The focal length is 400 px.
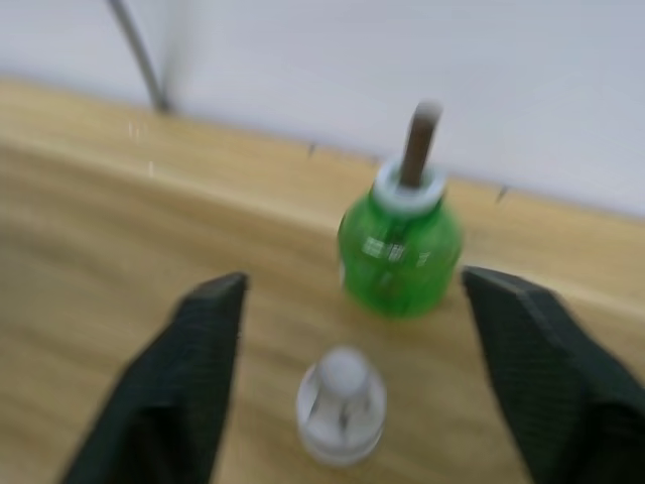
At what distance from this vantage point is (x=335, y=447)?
0.137 metres

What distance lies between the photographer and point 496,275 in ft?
0.306

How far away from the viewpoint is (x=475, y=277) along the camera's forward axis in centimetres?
9.5

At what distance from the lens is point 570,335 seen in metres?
0.069

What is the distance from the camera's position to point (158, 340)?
0.245 ft

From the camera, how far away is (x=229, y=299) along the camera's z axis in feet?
0.291

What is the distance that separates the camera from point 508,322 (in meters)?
0.080
